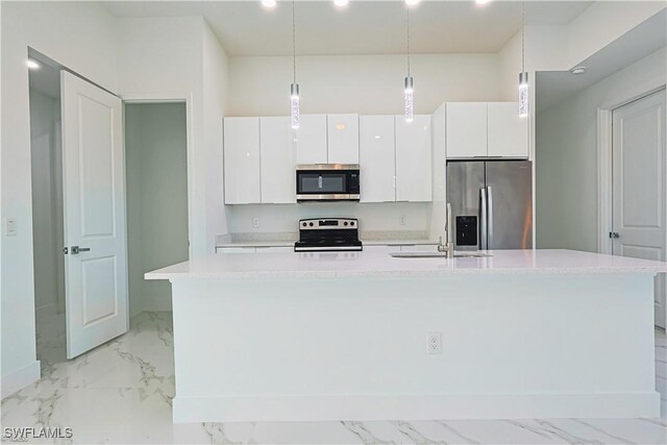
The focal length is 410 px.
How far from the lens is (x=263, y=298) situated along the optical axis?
7.20 feet

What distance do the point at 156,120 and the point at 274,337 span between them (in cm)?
352

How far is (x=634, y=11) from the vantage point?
297cm

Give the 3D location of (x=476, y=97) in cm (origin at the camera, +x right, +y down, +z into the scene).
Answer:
(159, -139, 453)

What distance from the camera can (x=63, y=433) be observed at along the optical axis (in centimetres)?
209

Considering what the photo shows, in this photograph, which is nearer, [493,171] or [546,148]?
[493,171]

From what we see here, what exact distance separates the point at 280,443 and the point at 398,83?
12.5ft

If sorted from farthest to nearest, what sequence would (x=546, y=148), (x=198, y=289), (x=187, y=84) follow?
1. (x=546, y=148)
2. (x=187, y=84)
3. (x=198, y=289)

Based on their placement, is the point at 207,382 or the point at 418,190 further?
the point at 418,190

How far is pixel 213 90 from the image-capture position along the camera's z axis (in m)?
3.94

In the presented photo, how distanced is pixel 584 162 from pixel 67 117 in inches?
199

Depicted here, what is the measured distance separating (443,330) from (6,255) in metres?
2.67

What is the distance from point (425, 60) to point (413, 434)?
12.7 feet

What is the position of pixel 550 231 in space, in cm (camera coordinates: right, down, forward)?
(287, 12, 538)

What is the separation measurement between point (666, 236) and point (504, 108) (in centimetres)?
175

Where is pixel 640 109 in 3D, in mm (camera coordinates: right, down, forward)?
(2840, -1041, 3777)

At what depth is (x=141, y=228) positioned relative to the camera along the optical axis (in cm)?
475

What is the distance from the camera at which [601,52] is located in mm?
3438

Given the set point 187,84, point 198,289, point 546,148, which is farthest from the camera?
point 546,148

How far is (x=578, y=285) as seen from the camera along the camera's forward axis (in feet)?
7.17

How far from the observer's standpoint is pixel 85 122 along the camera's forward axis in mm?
3299

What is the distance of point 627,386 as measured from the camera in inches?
86.8

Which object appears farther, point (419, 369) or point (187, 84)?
point (187, 84)
